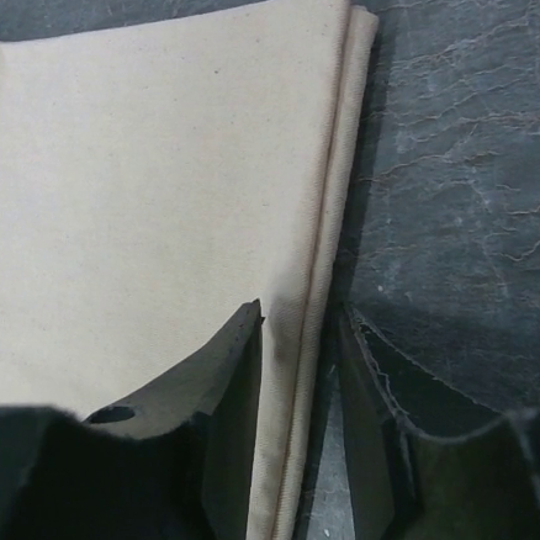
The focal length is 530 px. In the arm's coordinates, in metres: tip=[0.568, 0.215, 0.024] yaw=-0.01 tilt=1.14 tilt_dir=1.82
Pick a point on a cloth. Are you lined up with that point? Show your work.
Cloth: pixel (56, 201)
Going straight down, the gripper lands at: (303, 312)
Error right in the picture ≈ -0.113 m
Error up in the picture ≈ 0.048 m
Picture right, in the arm's axes = (cos(yaw), sin(yaw)) = (cos(-0.01), sin(-0.01)) = (1.000, -0.010)
Picture up, in the arm's axes = (-sin(yaw), cos(yaw)) = (0.010, 1.000)
Move = error right × picture right + error up × picture up = -0.113 × (1.000, -0.010) + 0.048 × (0.010, 1.000) = (-0.113, 0.049) m
Target = tip + move = (0.568, 0.215) + (-0.113, 0.049) = (0.455, 0.264) m
Distance to move = √((-0.113)² + 0.049²) = 0.123 m
Lined up (within 0.02 m)? 0.123 ≥ 0.02, so no
